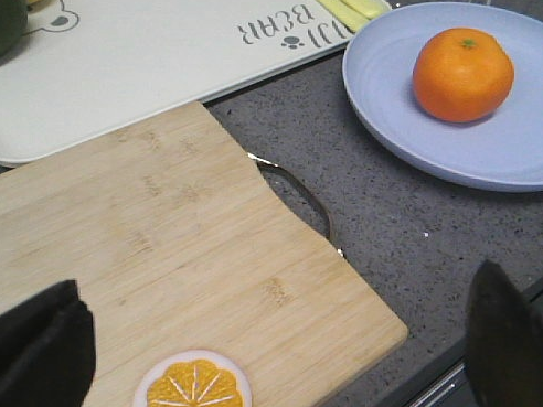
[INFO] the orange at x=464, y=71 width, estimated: 7.3 centimeters
